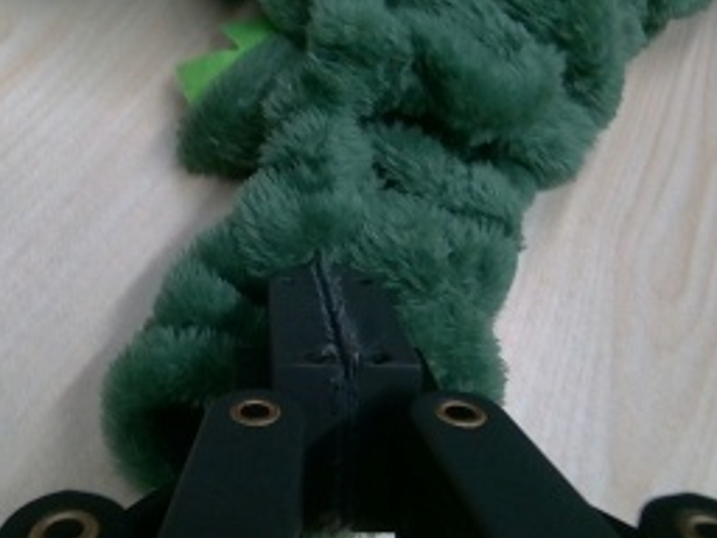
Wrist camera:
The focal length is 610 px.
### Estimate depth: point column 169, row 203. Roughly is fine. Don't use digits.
one hundred twenty millimetres

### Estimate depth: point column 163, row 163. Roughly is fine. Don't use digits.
one hundred twenty-three millimetres

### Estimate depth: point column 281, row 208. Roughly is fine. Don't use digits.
ninety-six millimetres

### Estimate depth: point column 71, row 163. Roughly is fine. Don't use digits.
one hundred sixteen millimetres

